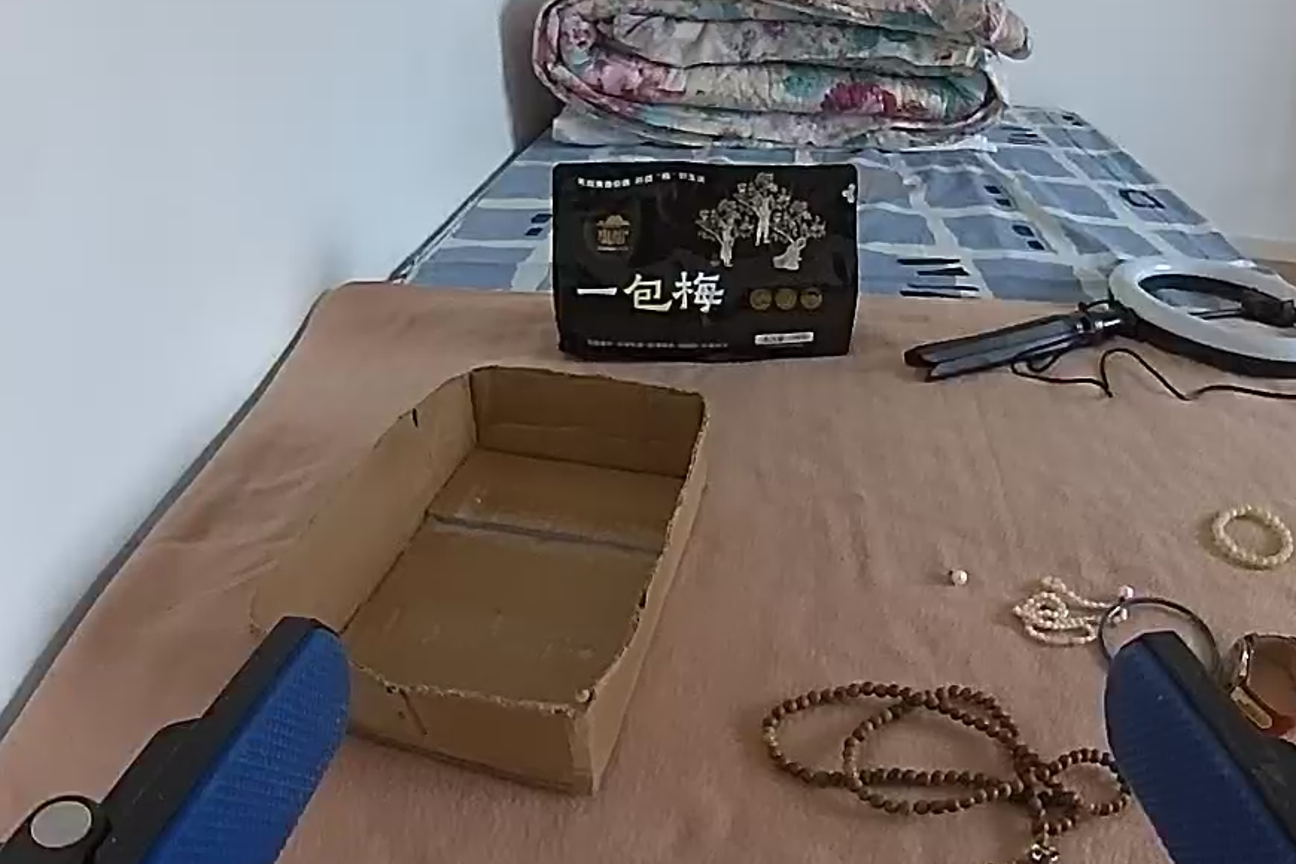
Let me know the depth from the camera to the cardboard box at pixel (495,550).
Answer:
roughly 0.507 meters
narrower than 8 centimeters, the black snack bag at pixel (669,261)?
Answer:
no
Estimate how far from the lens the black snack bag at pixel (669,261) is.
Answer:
roughly 0.700 meters
